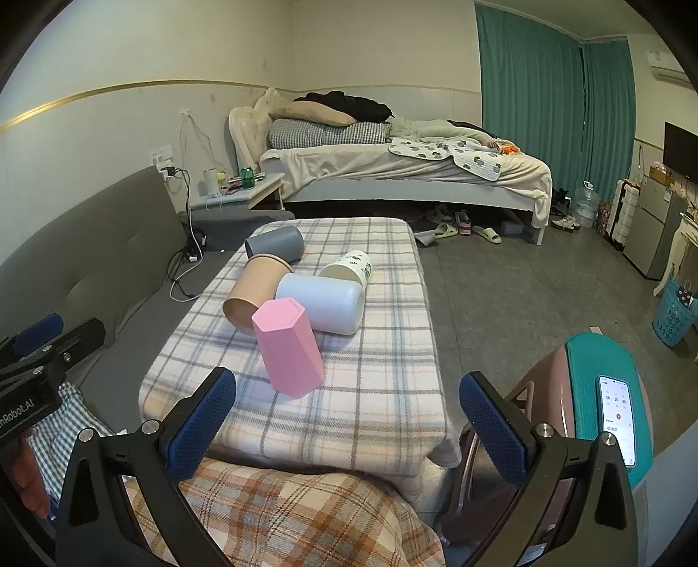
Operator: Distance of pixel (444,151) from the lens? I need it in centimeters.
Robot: 141.4 centimeters
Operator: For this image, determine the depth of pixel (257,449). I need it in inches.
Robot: 9.1 inches
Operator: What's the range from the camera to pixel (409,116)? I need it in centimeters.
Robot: 247.8 centimeters
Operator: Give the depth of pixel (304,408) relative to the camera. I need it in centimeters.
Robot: 26.8 centimeters
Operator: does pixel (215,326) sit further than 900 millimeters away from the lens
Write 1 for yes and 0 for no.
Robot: 0
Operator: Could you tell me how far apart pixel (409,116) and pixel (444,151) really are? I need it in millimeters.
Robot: 1528 millimeters
